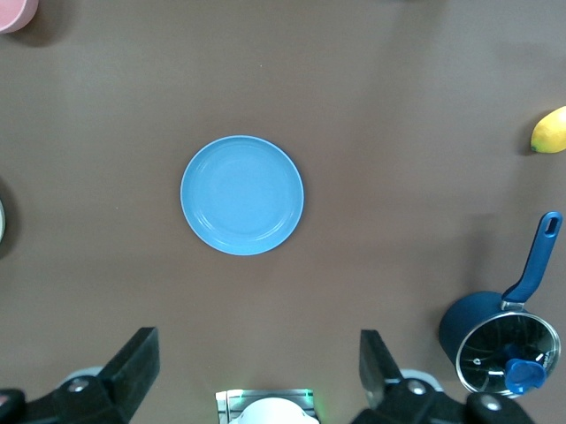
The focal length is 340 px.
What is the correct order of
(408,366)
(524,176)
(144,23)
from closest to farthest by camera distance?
(144,23)
(524,176)
(408,366)

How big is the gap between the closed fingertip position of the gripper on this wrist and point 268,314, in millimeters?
487

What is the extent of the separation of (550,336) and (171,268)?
0.649m

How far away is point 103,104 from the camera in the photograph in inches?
21.11

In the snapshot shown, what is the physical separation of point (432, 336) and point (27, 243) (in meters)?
0.759

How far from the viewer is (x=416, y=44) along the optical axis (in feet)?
1.692

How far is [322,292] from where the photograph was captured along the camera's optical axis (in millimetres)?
623

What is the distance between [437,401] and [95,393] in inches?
4.04

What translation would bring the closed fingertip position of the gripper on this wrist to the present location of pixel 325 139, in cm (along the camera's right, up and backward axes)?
(7.5, 18.0, -38.8)

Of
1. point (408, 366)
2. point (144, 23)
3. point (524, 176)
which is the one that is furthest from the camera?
point (408, 366)

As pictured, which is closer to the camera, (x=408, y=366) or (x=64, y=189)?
(x=64, y=189)

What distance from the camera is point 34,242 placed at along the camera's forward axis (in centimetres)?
59.5

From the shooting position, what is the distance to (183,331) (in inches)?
25.28

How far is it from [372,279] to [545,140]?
35.2 centimetres

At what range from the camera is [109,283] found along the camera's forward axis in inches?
24.25

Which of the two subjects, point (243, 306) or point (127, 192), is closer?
point (127, 192)

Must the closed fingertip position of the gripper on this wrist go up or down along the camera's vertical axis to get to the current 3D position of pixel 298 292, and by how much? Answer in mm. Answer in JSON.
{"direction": "down", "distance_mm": 85}

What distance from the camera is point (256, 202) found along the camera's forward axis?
57.1 centimetres

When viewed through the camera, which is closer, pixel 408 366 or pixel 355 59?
pixel 355 59

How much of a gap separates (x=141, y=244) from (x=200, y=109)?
0.838 ft

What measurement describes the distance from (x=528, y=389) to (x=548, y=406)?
0.252 meters

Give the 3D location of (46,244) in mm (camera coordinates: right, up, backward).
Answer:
(-420, -54, -596)

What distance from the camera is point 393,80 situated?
0.529 m

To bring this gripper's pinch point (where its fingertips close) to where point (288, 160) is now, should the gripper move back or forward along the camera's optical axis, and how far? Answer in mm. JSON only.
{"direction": "forward", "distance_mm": 377}

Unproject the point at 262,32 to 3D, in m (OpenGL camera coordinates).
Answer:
(-0.035, 0.272, -0.510)

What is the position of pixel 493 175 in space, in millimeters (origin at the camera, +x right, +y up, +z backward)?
(348, 64, -569)

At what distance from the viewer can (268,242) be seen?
583 mm
